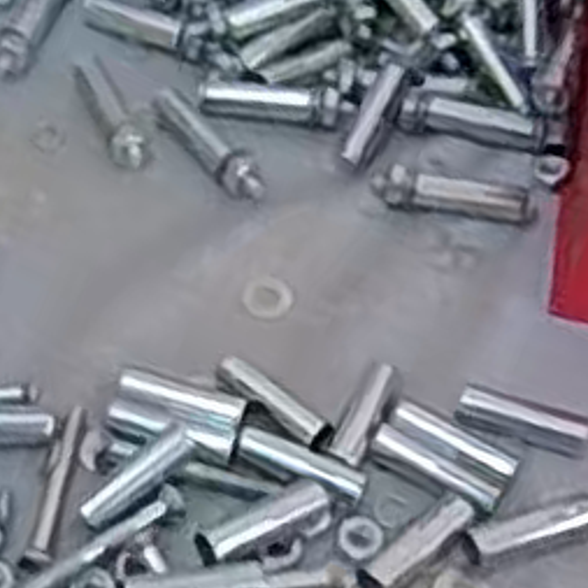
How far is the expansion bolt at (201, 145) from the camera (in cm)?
49.3
